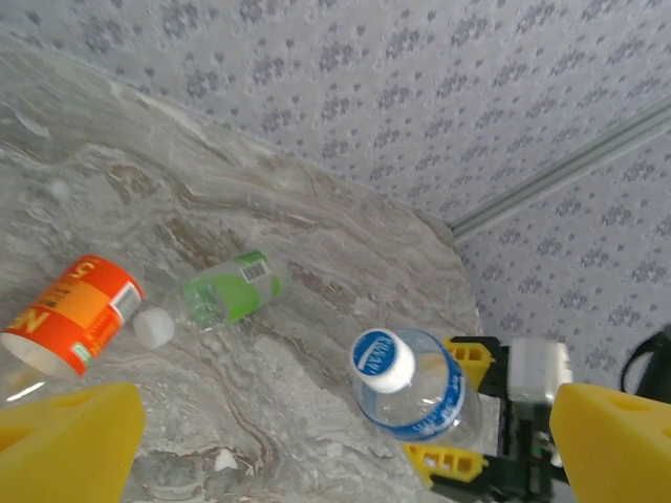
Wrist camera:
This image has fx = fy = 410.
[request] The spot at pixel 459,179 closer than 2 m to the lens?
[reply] yes
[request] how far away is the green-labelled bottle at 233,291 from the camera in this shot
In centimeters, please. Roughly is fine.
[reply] 38 cm
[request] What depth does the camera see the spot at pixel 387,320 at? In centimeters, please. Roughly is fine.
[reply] 62 cm
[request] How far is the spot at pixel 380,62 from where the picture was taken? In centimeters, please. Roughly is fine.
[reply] 54 cm
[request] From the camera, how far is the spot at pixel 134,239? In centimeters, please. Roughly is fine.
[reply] 40 cm
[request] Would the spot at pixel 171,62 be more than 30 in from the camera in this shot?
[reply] no
